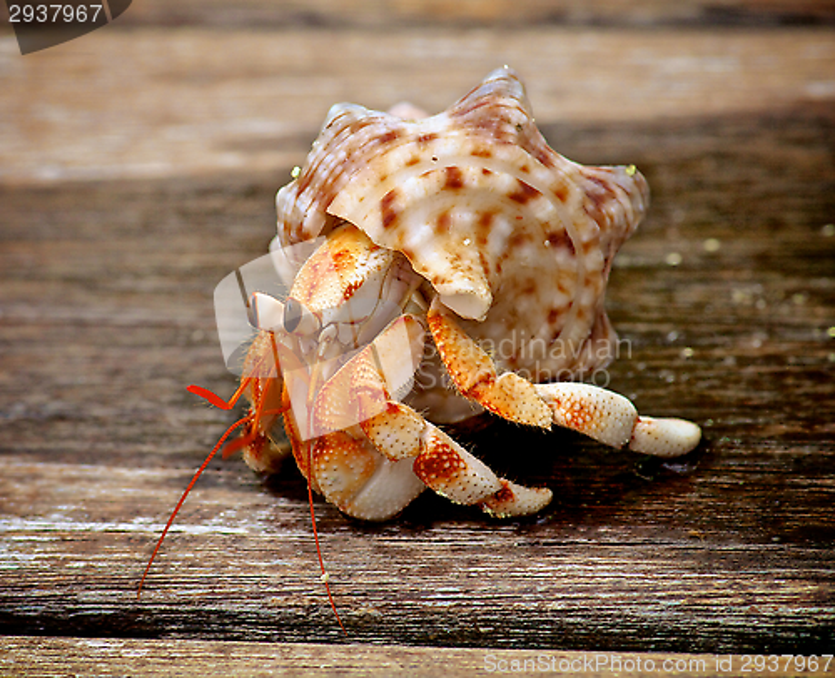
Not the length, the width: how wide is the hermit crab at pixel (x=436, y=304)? 48 mm.
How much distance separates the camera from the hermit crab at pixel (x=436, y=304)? 127 mm.
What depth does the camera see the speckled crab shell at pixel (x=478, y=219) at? 126 mm.
